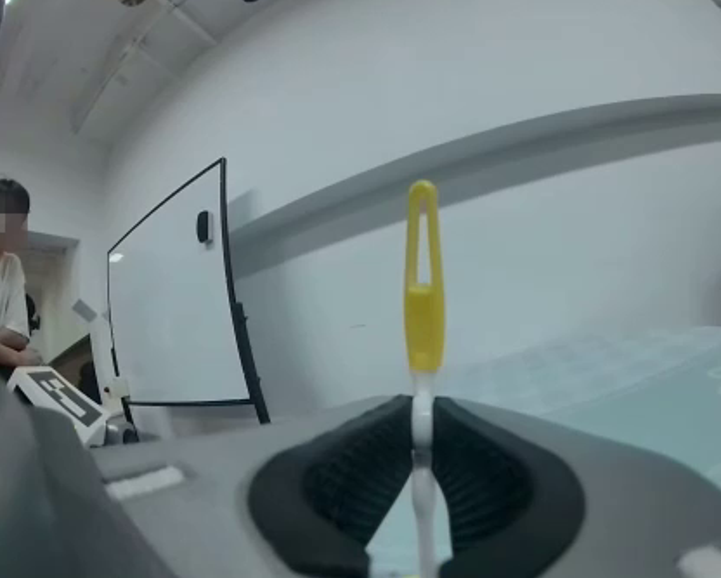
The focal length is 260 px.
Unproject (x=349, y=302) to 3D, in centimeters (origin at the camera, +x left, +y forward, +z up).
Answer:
(4.6, 107.2, -5.6)

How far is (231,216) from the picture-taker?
1134 mm

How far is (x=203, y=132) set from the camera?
130.1cm

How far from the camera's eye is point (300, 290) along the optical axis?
1.17 metres

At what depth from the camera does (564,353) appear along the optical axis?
24.37 inches

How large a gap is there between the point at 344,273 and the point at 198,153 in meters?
1.11

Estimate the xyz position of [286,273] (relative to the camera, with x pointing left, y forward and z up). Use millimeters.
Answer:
(333, 1198, 67)

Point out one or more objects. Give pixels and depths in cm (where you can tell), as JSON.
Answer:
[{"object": "whiteboard", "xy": [181, 304], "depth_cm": 104.6}, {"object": "yellow handle", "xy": [420, 285]}]

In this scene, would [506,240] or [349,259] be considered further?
[349,259]

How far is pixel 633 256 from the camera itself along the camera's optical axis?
61.4 cm

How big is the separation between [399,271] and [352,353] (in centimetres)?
38.1

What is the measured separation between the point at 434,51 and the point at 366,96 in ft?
1.10

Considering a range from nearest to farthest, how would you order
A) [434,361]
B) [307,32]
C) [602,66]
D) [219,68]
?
1. [434,361]
2. [602,66]
3. [307,32]
4. [219,68]

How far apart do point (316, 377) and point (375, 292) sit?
0.46 meters

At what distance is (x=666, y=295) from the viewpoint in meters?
0.55

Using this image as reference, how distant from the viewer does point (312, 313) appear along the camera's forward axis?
3.748 feet

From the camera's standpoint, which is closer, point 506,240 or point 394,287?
point 506,240

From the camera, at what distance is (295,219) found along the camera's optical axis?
1150mm
